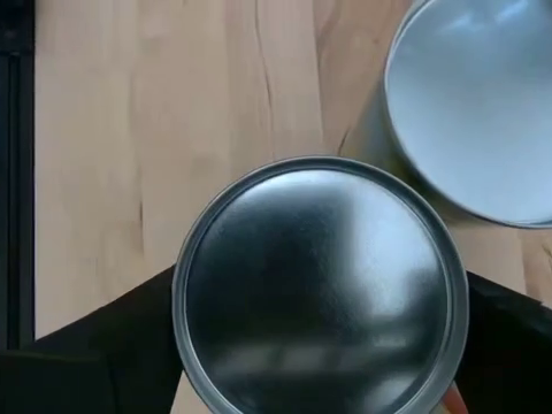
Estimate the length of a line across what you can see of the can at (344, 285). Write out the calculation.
Actual span ≈ 6.4 cm
Edges: (171, 285), (467, 285)
Span in pixels = 467 - 171 = 296 px
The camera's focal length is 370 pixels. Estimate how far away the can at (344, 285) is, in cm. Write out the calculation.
Distance = focal length × actual span / span in pixels = 370 × 6.4 / 296 = 8.0 cm
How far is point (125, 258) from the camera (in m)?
0.18
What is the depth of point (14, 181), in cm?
18.7
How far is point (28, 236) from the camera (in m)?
0.18
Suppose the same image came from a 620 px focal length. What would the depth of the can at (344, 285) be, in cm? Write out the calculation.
Distance = focal length × actual span / span in pixels = 620 × 6.4 / 296 = 13.4 cm
